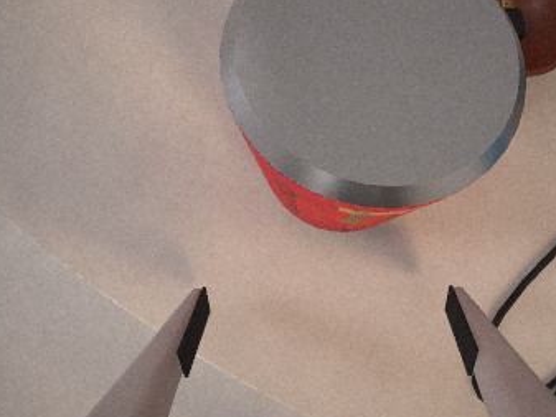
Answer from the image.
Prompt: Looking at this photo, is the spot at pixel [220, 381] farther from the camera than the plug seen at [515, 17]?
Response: yep

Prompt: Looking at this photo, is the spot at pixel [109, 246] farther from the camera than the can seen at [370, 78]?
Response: yep

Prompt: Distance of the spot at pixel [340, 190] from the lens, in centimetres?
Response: 8.4 centimetres

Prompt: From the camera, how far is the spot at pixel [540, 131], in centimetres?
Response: 18.9 centimetres

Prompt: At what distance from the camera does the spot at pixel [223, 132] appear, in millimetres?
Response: 199 millimetres

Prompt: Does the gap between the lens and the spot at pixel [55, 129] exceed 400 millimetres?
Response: nope

